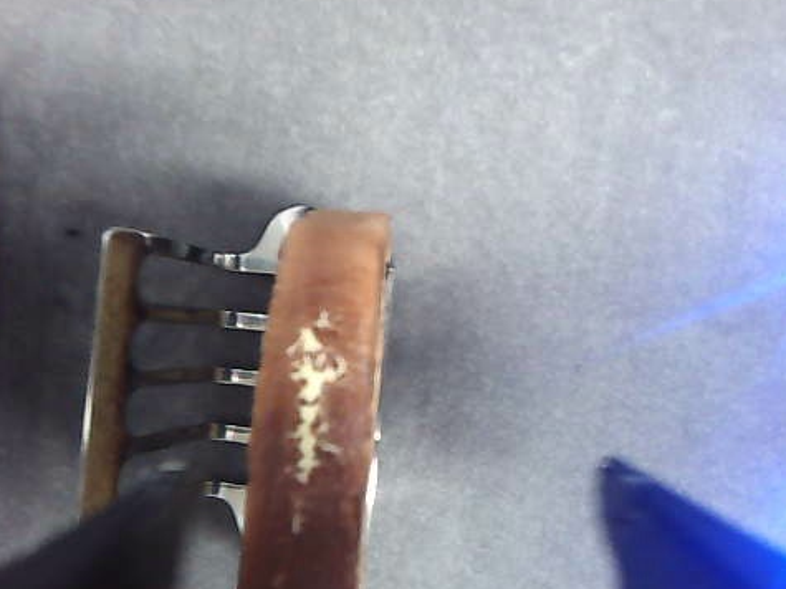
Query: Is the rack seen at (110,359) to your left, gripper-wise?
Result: Yep
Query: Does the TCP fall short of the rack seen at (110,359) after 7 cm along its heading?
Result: Yep
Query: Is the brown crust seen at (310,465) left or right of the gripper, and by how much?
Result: Best guess: 0.5 in left.
